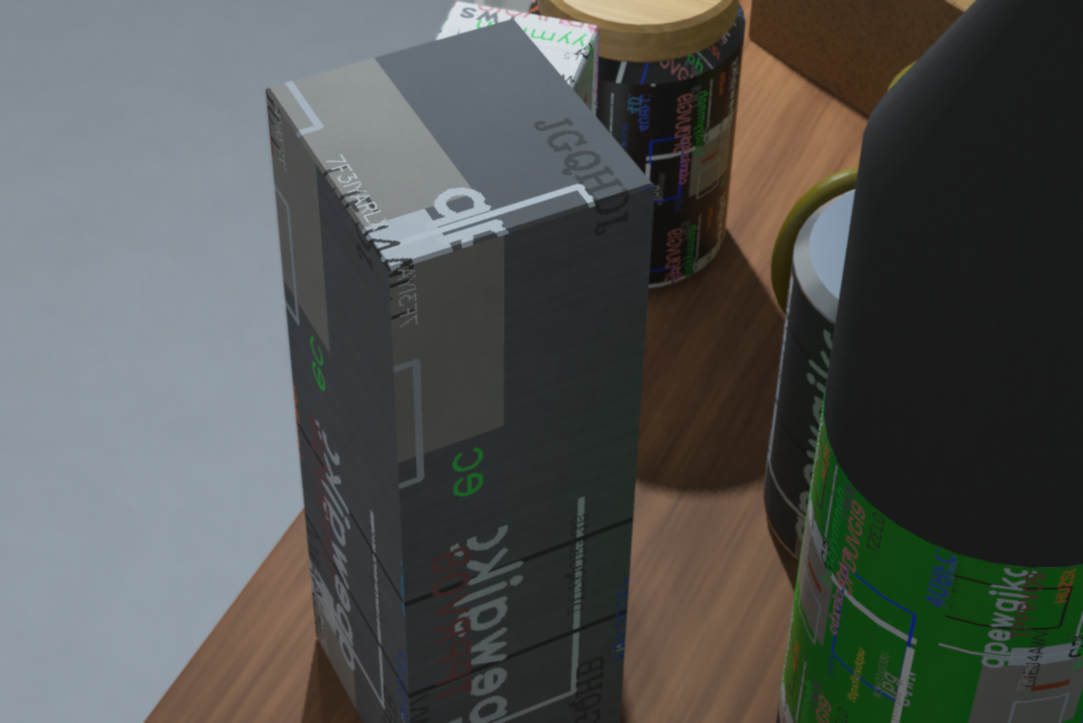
Prompt: Given 900mm, is the box @ column 464, row 378 nearer the camera than that?
Response: Yes.

Prompt: What is the distance between the camera and the spot at column 1009, row 25?
Response: Roughly 423mm.

Prompt: How far from the camera would you say the spot at column 906, row 331 is?
Response: Roughly 454mm.

Prompt: If I'm looking through this camera, how far away is the spot at column 455, row 617?
Response: Roughly 562mm.

Prompt: Find the distance between the spot at column 35, row 655 and the camera.
Response: Roughly 1565mm.

Prompt: What is the depth separation between the spot at column 592, row 303 and the spot at column 774, row 428, the farther of the two?
Response: Roughly 162mm.

Prompt: Estimate how far the spot at column 774, row 428 lies from the box @ column 464, row 378 in the physical scene.
Response: Roughly 189mm.

Prompt: What's the straight distance from the spot at column 906, row 331 over to the spot at column 270, row 155?
Response: Roughly 1566mm.

